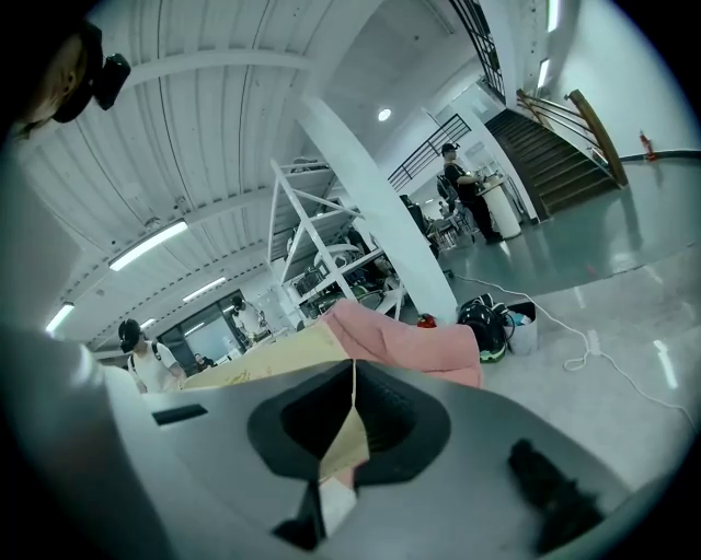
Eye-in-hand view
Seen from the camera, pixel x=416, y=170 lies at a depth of 5.8 meters.
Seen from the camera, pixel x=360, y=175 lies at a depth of 1.2 meters.
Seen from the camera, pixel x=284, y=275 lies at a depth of 2.2 meters.
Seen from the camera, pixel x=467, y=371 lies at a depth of 0.5 meters.
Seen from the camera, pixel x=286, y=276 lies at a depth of 2.2 meters.
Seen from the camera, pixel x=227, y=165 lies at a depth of 1.5 meters.
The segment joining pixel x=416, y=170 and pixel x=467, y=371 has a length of 7.4 meters.
